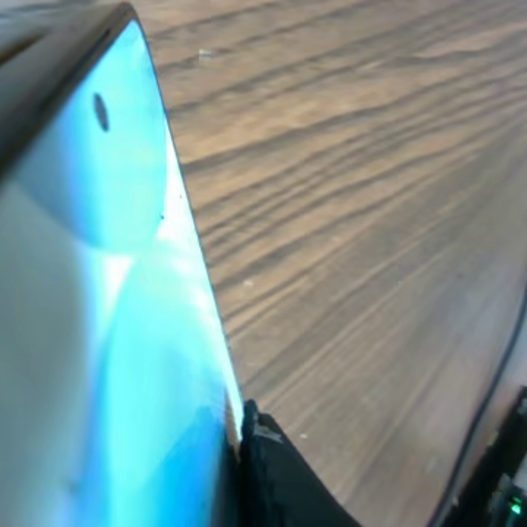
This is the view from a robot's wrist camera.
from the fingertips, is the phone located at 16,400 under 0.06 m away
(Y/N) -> Y
